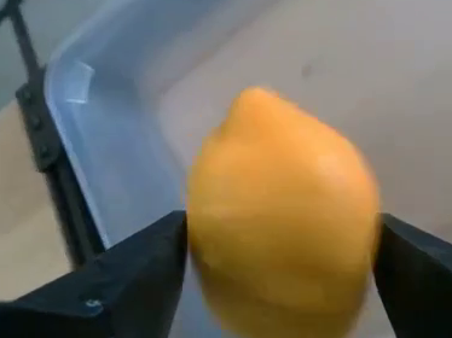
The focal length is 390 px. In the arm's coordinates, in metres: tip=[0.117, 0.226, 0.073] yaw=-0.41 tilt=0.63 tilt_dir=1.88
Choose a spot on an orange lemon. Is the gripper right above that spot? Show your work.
Orange lemon: pixel (283, 233)
Going straight down, the gripper lands at: (280, 232)
Gap right in the image: about 0.009 m
Gap up in the image: about 0.002 m
Image right, in the arm's axes = (cos(yaw), sin(yaw)) = (cos(-0.41), sin(-0.41)) = (0.917, -0.399)
Image up, in the arm's axes = (-sin(yaw), cos(yaw)) = (0.399, 0.917)
Move = gap right * image right + gap up * image up = 0.009 * (0.917, -0.399) + 0.002 * (0.399, 0.917) = (0.009, -0.002) m
Target = tip + move = (0.117, 0.226) + (0.009, -0.002) = (0.126, 0.224) m
Length of the move = sqrt(0.009^2 + (-0.002)^2) = 0.009 m
Lined up (within 0.02 m)? 0.009 < 0.02, so yes
